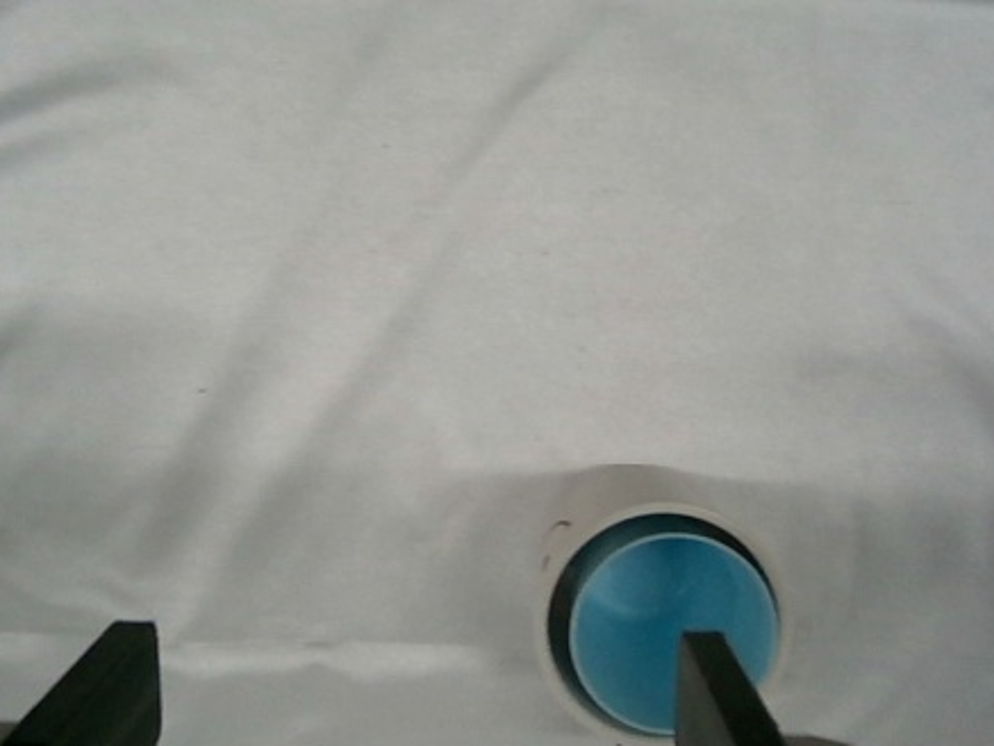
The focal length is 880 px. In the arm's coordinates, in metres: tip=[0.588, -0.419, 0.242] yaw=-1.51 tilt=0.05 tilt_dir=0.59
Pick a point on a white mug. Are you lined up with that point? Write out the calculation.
White mug: at (553, 603)
Going straight down, the gripper lands at: (468, 449)
Error right in the image ≈ 0.034 m
Error up in the image ≈ -0.044 m
Image right, in the arm's axes = (cos(yaw), sin(yaw)) = (cos(-1.51), sin(-1.51)) = (0.061, -0.998)
Image up, in the arm's axes = (-sin(yaw), cos(yaw)) = (0.998, 0.061)
Move = error right * image right + error up * image up = 0.034 * (0.061, -0.998) + (-0.044) * (0.998, 0.061) = (-0.042, -0.037) m
New position = tip + move = (0.588, -0.419) + (-0.042, -0.037) = (0.546, -0.456) m
Length of the move = sqrt((-0.042)^2 + (-0.037)^2) = 0.056 m
Lined up (within 0.02 m)? 0.056 >= 0.02, so no
